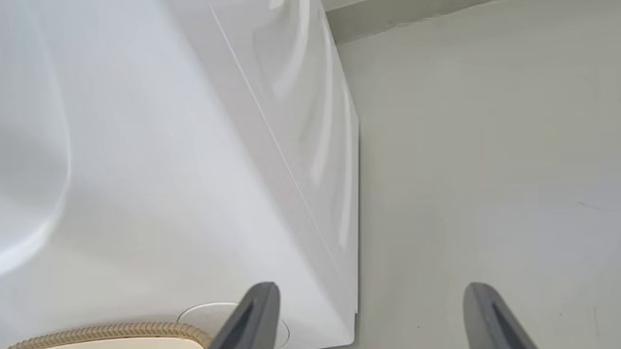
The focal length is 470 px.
Input: Tell me the distance from the viewpoint to the spot at pixel (534, 95). (in centimeters) Just the number.
Output: 68.5
Input: Check the photo: how much farther is the spot at pixel (321, 197) than the spot at pixel (228, 48)? (in centimeters) Just the number.
Output: 13.7
Input: Depth estimate for the spot at pixel (65, 48), please. (in centimeters) Just the number.
Output: 26.9
Input: For the spot at pixel (252, 98) and the spot at pixel (17, 329), whose distance to the camera is larger?
Output: spot at pixel (17, 329)
Input: Now find how far the spot at pixel (321, 197) is from the spot at pixel (214, 265). (in centimeters) Just the number.
Output: 11.9
Input: How far into the scene is the spot at pixel (214, 265), counting from the camera? (in centimeters) Just the number.
Output: 38.0
Input: Determine the distance from the spot at pixel (534, 95) to the spot at pixel (17, 329). (in centimeters) Just the number.
Output: 71.0
